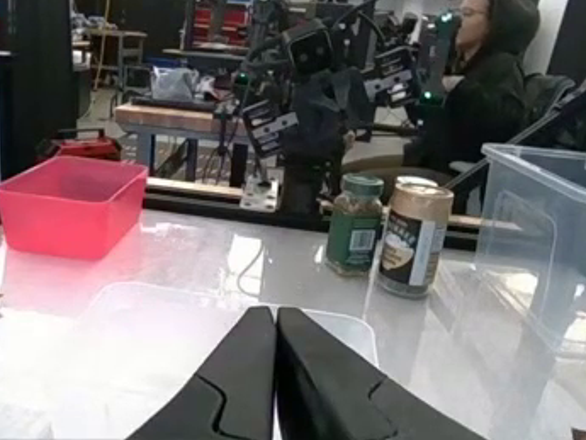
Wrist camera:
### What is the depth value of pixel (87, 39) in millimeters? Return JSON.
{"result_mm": 4117}

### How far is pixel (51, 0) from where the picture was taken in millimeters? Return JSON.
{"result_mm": 2980}

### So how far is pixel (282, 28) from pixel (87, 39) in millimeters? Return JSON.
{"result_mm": 3985}

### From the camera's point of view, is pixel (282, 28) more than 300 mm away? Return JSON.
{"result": true}

